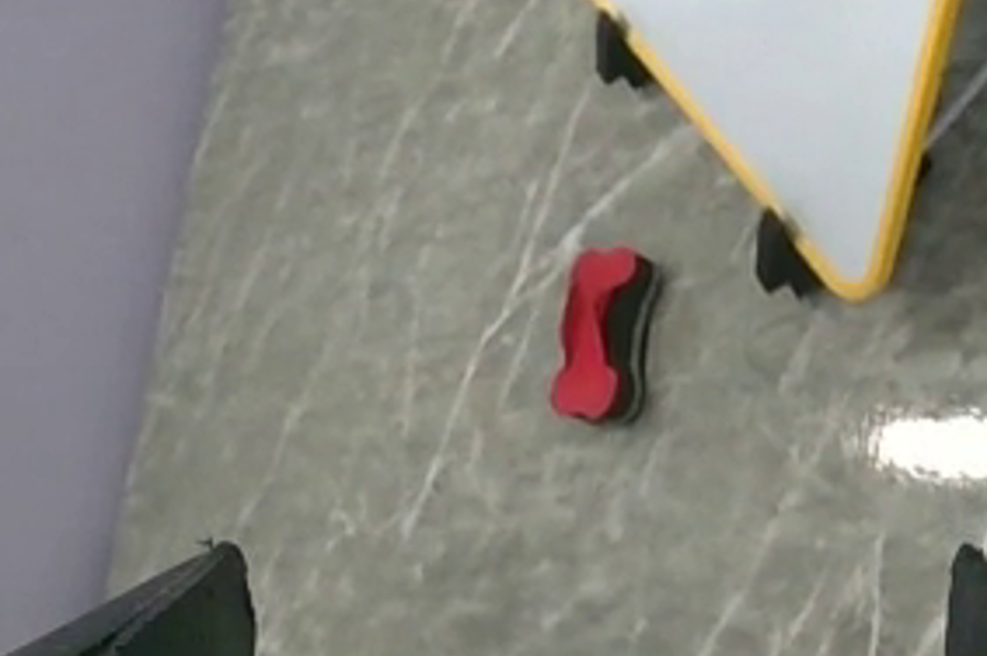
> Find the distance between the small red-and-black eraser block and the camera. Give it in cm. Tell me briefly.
That's 56.7 cm.
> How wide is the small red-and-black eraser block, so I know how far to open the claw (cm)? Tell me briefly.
It measures about 3.5 cm.
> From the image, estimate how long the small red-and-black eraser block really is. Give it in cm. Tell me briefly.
Maybe 7.1 cm.
